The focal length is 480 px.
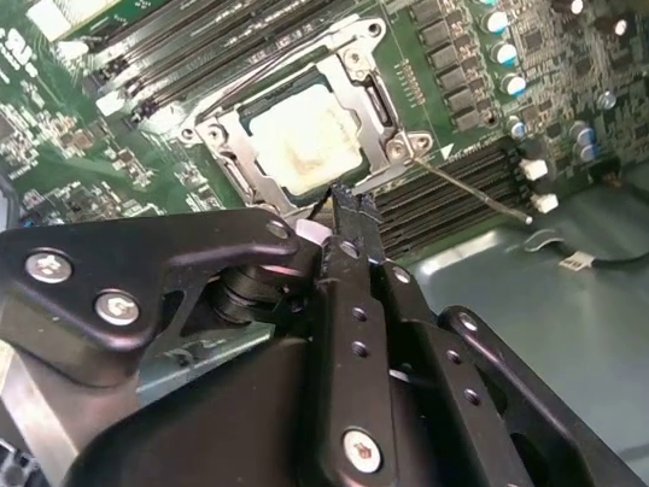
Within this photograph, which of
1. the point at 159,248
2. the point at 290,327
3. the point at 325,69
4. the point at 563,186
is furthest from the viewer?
the point at 563,186

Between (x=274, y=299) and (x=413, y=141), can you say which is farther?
(x=413, y=141)

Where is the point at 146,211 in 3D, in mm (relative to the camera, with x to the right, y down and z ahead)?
(-90, -16, 239)

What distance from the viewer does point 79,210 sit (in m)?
0.236

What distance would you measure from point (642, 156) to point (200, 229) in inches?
9.05

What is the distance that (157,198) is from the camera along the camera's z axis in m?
0.235

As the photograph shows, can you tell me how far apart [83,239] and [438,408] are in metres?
0.066

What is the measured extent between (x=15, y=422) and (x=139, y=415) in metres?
0.028

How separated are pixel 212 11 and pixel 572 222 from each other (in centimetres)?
18.9

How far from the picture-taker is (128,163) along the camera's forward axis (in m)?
0.225

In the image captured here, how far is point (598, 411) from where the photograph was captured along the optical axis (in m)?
0.163

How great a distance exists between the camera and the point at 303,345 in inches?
3.38

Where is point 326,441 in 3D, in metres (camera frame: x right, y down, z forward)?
(0.000, 0.025, 0.061)

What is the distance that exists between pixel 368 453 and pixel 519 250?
203mm

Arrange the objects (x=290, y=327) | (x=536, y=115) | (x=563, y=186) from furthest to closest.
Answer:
1. (x=563, y=186)
2. (x=536, y=115)
3. (x=290, y=327)

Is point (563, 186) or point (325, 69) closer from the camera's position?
point (325, 69)

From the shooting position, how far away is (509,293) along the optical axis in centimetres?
22.3

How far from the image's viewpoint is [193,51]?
0.197 m

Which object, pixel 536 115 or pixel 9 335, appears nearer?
pixel 9 335

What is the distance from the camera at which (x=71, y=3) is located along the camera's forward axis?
0.613 feet

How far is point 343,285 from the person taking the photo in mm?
100

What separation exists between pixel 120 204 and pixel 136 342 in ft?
0.618

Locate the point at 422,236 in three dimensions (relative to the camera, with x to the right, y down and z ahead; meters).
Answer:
(0.051, -0.003, 0.252)
